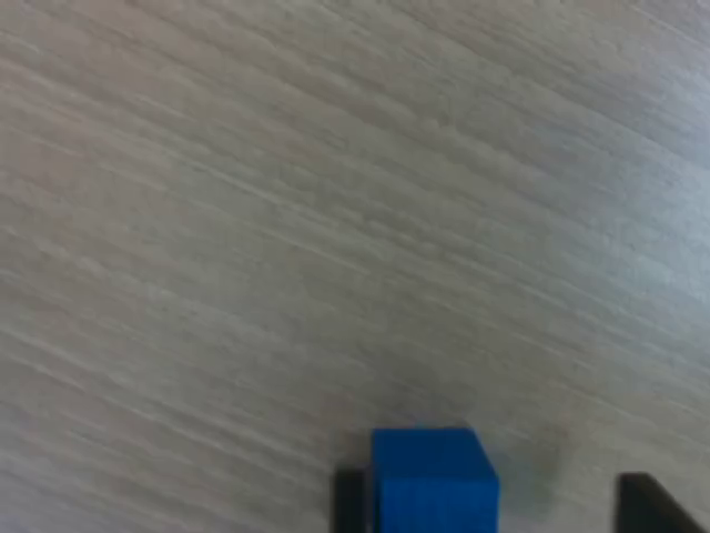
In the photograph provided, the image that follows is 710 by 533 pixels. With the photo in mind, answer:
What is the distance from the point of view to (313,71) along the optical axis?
14.9 cm

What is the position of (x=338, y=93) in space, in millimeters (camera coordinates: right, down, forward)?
(-3, -39, 151)

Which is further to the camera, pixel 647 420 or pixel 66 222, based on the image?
pixel 647 420

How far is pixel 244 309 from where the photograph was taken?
6.23 inches

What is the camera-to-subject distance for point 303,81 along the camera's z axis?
0.150m

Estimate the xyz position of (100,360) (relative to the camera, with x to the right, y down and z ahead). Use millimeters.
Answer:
(-59, 21, 158)

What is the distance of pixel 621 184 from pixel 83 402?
135mm

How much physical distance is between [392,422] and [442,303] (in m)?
0.032

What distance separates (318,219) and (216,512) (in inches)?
3.00

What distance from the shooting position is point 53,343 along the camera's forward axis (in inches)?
6.16

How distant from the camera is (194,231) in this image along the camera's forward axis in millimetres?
154

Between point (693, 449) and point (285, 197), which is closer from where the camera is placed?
point (285, 197)

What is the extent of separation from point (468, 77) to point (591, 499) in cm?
11.0

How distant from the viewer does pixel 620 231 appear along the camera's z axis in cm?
16.2

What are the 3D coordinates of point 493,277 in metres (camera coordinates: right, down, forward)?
(0.033, 0.002, 0.161)

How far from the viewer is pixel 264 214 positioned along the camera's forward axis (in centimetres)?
15.4

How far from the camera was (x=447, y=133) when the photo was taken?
154 mm

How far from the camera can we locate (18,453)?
161 millimetres

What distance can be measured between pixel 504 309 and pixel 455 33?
0.211ft

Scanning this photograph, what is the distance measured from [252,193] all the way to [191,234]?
0.66 inches
